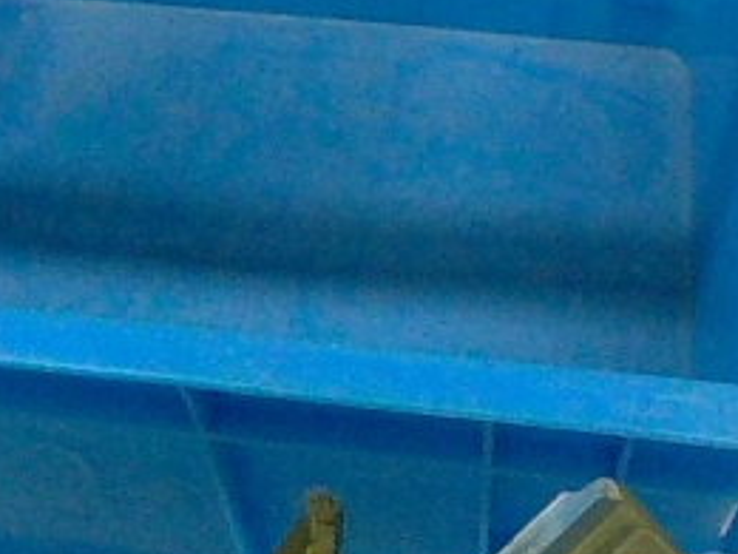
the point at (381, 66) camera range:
54 centimetres
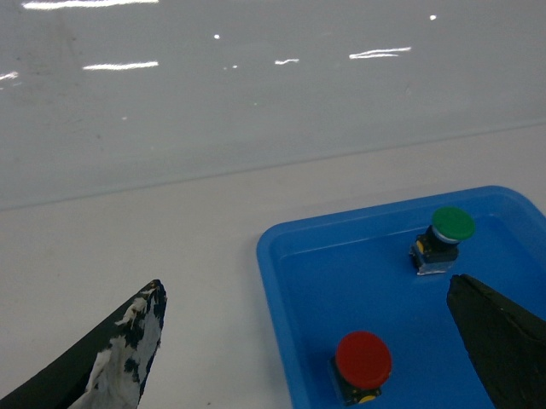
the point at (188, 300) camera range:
35 centimetres
